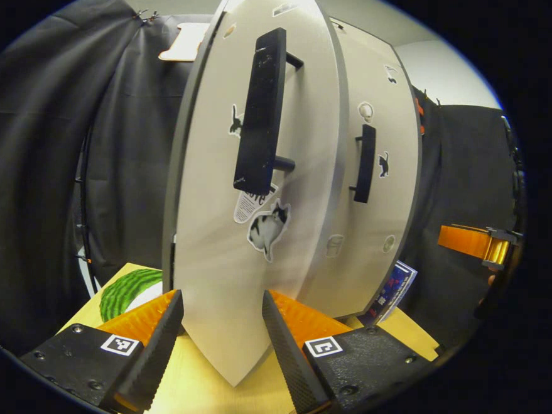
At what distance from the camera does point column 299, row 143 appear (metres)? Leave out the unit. 0.14
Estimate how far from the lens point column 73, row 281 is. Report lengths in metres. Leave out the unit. 0.39
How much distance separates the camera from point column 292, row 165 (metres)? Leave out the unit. 0.14
